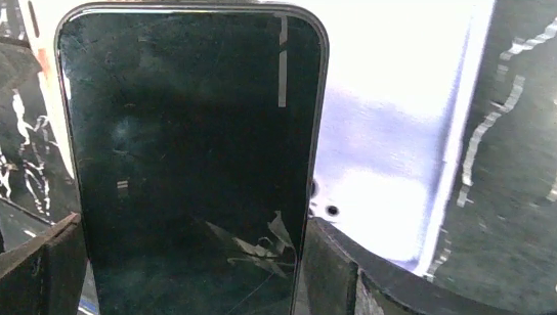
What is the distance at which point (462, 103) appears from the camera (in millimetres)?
167

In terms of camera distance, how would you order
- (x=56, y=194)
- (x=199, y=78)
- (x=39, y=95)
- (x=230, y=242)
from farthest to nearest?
(x=56, y=194) → (x=39, y=95) → (x=230, y=242) → (x=199, y=78)

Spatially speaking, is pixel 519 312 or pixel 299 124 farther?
pixel 519 312

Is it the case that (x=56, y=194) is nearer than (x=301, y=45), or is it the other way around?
(x=301, y=45)

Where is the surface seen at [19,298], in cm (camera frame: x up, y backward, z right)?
(-3.0, -8.6, -5.4)

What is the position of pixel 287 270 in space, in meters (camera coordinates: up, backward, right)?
(-0.037, -0.147, 0.002)

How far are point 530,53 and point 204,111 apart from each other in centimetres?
11.0

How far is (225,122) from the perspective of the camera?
123 millimetres

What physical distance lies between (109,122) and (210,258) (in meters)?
0.054

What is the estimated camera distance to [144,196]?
12.8 centimetres

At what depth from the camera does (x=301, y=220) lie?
0.140 m

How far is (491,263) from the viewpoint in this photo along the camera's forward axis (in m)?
0.193

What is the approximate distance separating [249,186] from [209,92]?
0.031m

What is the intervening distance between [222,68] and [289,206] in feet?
0.154

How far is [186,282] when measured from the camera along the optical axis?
0.471 ft

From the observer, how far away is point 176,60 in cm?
11.4

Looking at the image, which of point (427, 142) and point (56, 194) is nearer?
point (427, 142)

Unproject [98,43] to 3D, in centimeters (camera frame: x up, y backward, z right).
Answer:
(2.9, -10.8, -4.5)

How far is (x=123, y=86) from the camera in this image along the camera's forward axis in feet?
0.372

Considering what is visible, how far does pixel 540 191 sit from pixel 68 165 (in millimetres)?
249

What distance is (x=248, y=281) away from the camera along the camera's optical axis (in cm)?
14.7

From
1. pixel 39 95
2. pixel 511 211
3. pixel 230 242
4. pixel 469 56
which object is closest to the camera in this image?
pixel 230 242

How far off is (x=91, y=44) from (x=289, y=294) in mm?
101
